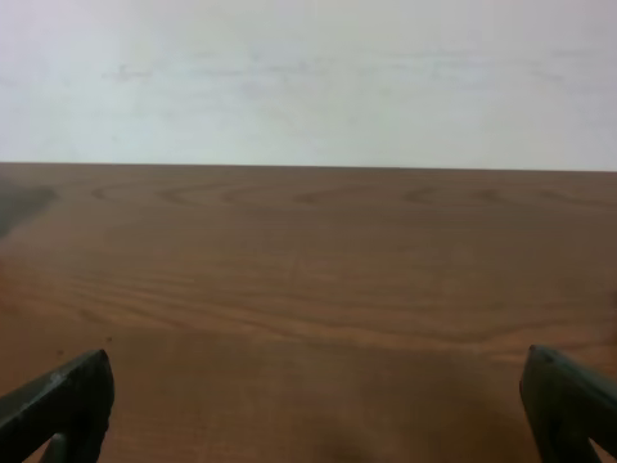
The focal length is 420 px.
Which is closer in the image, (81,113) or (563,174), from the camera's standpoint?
(563,174)

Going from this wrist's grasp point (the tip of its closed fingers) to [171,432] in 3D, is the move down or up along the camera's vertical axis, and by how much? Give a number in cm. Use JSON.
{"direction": "down", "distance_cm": 9.5}

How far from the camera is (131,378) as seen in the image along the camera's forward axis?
0.307m

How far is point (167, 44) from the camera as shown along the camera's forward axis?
0.570m

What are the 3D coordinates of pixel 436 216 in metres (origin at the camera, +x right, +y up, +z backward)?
(0.146, 0.017, -0.473)

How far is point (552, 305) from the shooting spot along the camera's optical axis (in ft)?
1.117

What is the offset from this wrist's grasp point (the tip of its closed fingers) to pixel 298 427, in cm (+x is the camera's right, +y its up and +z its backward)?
(-0.7, -9.0, -16.9)

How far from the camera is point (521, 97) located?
51.8cm

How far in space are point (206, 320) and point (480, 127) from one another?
424 mm

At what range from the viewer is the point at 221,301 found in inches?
14.71

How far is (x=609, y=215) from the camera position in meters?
0.451

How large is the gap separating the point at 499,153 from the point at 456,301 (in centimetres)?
29.3

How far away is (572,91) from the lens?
504 mm

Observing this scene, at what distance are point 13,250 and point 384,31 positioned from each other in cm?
50.8

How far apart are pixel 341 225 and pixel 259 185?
0.519 ft

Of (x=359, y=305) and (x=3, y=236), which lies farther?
(x=3, y=236)

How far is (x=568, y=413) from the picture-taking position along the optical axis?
79 mm

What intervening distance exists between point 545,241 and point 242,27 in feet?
1.457

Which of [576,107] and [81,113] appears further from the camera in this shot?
[81,113]

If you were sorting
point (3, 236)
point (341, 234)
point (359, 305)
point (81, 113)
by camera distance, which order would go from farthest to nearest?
point (81, 113) → point (3, 236) → point (341, 234) → point (359, 305)

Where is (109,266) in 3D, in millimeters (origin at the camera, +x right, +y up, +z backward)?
(-206, -37, -434)

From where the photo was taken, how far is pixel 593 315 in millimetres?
328

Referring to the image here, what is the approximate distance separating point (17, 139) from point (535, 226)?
789 millimetres

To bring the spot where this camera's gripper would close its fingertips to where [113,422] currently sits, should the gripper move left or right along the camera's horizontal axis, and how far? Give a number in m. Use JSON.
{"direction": "left", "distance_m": 0.130}

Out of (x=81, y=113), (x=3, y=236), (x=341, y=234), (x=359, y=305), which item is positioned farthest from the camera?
(x=81, y=113)

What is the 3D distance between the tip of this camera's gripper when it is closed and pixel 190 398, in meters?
0.226

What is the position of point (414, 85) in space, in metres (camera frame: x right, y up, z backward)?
(0.137, 0.189, -0.535)
